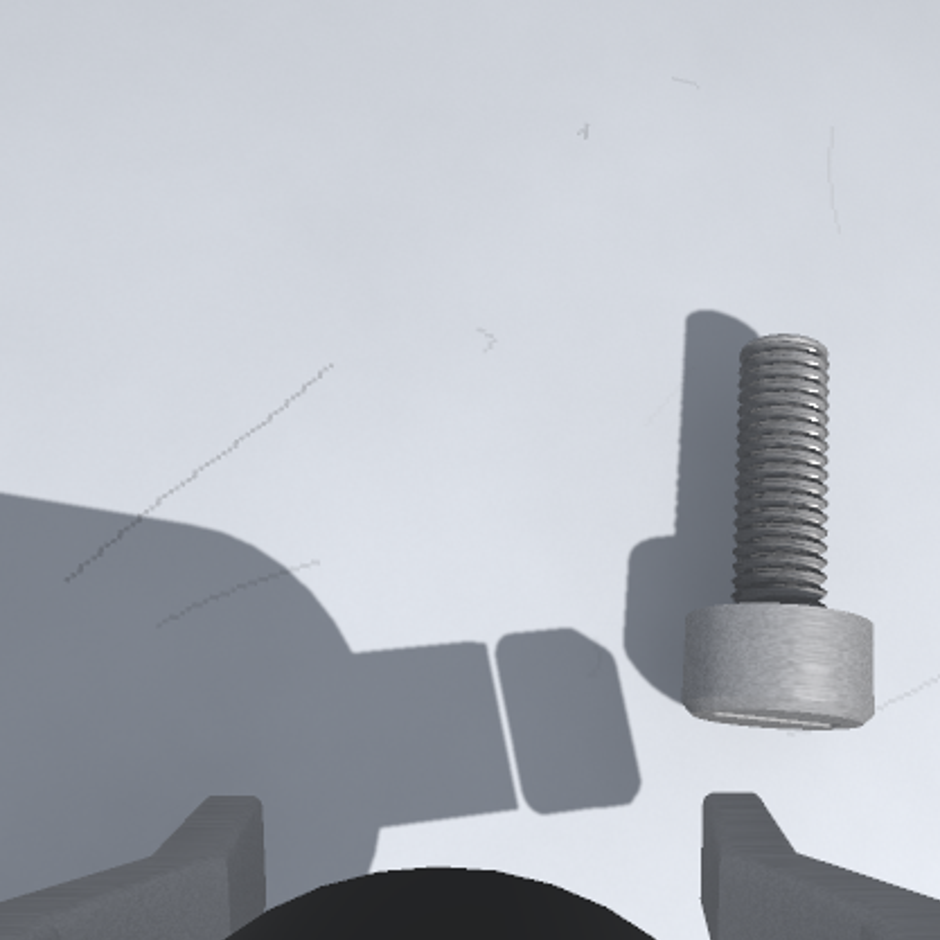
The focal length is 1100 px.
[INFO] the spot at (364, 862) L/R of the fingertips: left
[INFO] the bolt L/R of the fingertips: right
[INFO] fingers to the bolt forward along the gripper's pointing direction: 0.03 m
